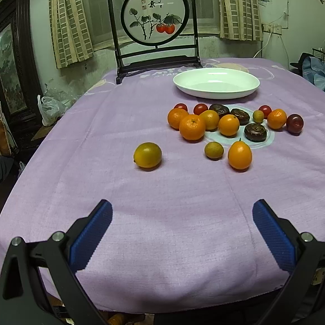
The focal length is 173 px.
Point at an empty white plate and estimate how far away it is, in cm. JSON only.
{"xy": [217, 92], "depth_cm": 37.3}
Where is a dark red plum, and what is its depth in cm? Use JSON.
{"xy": [294, 124], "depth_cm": 27.6}
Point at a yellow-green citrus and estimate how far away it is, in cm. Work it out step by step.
Position in the image: (148, 154)
Edge pixels: (138, 146), (158, 166)
Size in the image = √((158 − 138)² + (166 − 146)²) = 28 px
Physical size ≈ 4.0 cm
Distance = focal length × physical size / size in the image = 173 × 4.0 / 28 = 24.7 cm
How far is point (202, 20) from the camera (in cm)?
104.7
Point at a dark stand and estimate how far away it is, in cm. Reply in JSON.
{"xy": [154, 27], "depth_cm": 56.3}
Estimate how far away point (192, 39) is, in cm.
111.5
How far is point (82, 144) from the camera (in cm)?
31.4
